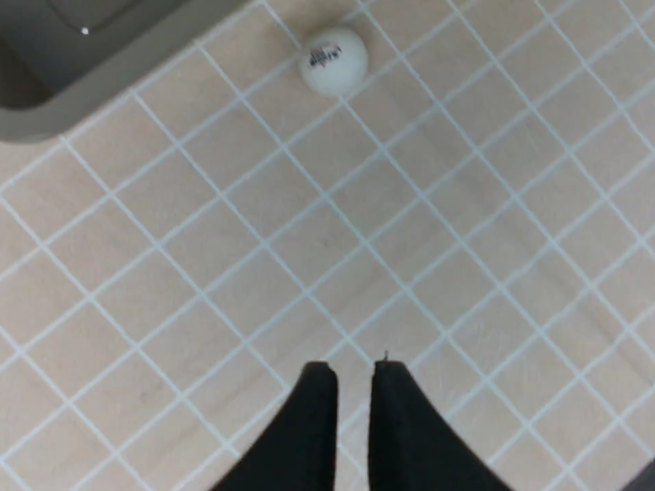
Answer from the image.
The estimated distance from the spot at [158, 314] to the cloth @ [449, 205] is 19 centimetres.
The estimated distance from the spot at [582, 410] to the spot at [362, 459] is 14 centimetres.
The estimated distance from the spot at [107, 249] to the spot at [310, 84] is 15 centimetres.
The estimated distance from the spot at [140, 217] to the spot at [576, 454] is 31 centimetres.
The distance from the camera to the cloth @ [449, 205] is 38 centimetres.
